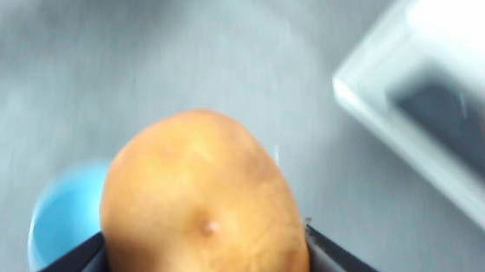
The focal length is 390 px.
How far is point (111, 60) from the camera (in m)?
0.406
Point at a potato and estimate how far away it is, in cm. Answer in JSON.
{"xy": [203, 231], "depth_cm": 9.4}
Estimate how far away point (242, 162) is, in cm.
10.4
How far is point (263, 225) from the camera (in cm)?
9.8
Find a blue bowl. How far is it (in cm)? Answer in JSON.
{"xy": [65, 219], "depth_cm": 35.5}
